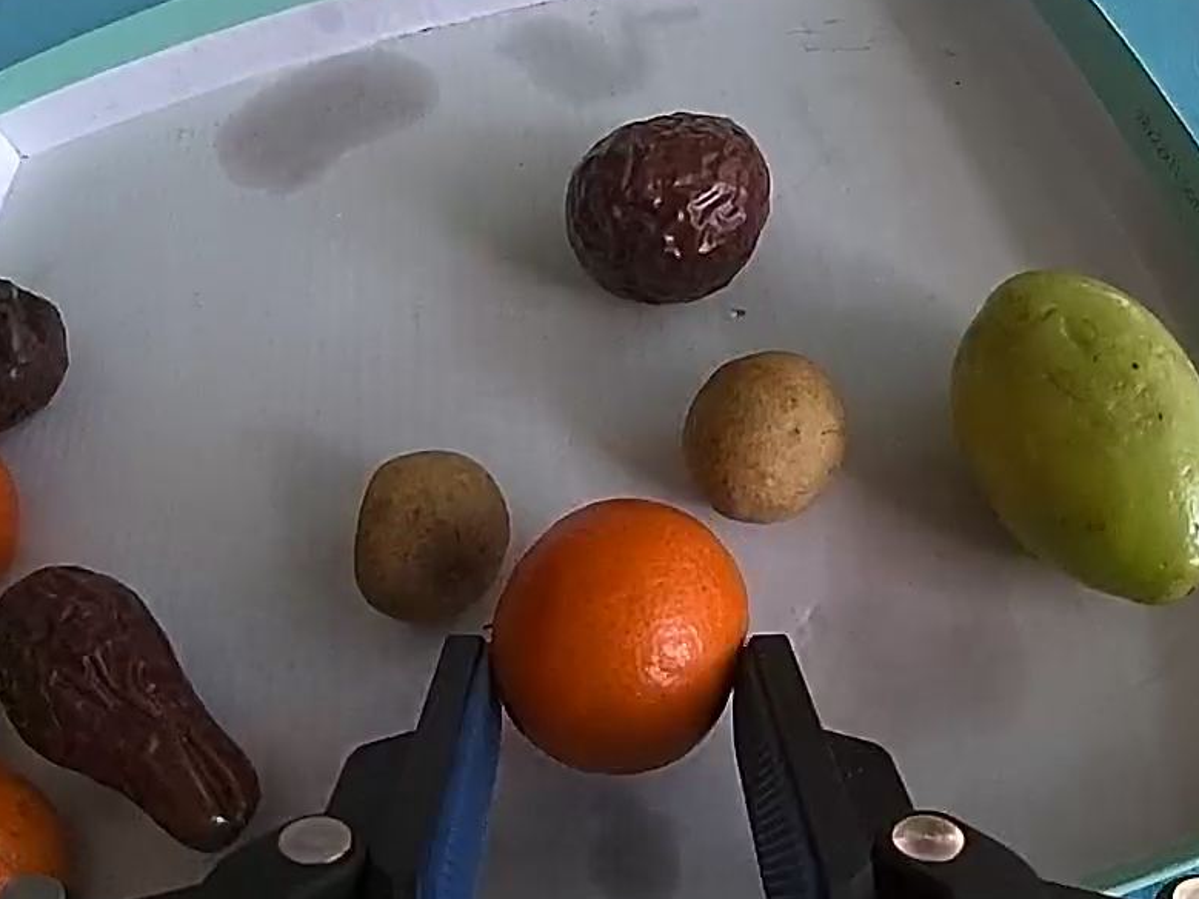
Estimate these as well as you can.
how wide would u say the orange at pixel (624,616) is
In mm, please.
30 millimetres

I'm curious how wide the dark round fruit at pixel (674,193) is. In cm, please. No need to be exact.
4 centimetres

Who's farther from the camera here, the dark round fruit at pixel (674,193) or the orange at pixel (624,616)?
The dark round fruit

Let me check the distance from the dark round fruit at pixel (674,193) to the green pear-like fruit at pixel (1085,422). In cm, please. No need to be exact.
8 centimetres

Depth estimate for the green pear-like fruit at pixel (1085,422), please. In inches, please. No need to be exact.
5 inches

